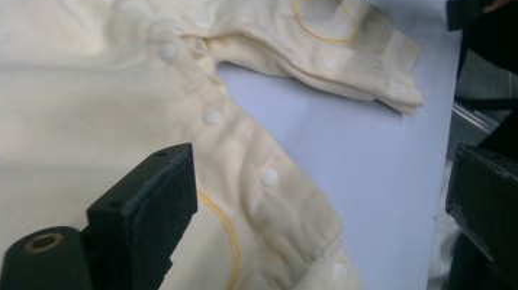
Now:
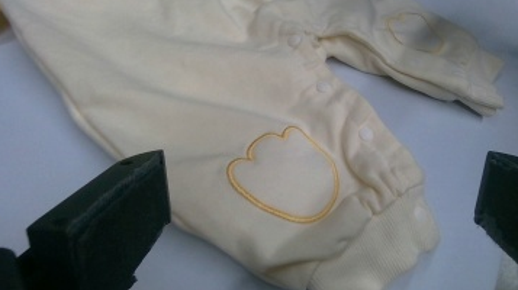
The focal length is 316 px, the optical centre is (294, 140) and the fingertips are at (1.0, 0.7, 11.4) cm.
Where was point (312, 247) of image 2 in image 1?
out of view
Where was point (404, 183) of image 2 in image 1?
[317, 243]
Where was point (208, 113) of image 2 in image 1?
[41, 186]
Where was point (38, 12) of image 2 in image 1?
out of view
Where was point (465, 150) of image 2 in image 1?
[387, 161]
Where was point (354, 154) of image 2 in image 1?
[257, 208]
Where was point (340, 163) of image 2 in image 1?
[240, 220]
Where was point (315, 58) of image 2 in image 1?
[198, 75]
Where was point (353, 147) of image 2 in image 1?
[254, 198]
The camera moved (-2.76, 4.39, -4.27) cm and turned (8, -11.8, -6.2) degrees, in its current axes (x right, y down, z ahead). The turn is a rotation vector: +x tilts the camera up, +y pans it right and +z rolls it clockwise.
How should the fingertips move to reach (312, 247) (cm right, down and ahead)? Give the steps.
Match in image 1: out of view, so can't triangulate
Depth ~ 14.9 cm
Right of the camera = (x - centre x) * depth / focal length = (312 - 294) * 14.9 / 316 = 0.8 cm
Down from the camera = (y - centre y) * depth / focal length = (247 - 140) * 14.9 / 316 = 5.0 cm
Offset = (right, down, depth) - fingertips = (0.8, 5.0, 14.9) - (1.0, 0.7, 11.4) = (-0.2, 4.3, 3.5) cm
If I closed now, would that point be between the fingertips? no
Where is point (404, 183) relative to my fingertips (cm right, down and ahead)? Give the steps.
Match in image 1: (317, 243)
Lens distortion: small
Corrected for the turn = (317, 243) rotated by (-8, 11.8, 6.2) degrees = (373, 305)
Disparity in y = 305 - 183 = 122 px
Pixels from centre = 305 - 140 = 165 px
Depth = (focal length * move down - pixels from centre * move ahead) / disparity = (316 * 4.39 - 165 * (-4.27)) / 122 = (1387.24 - (-704.55)) / 122 = 2091.79 / 122 = 17.1 cm
Right of the camera = (x - centre x) * depth / focal length = (404 - 294) * 17.1 / 316 = 6.0 cm
Down from the camera = (y - centre y) * depth / focal length = (183 - 140) * 17.1 / 316 = 2.3 cm
Offset = (right, down, depth) - fingertips = (6.0, 2.3, 17.1) - (1.0, 0.7, 11.4) = (5.0, 1.6, 5.7) cm
If I closed now, would that point be between the fingertips? no
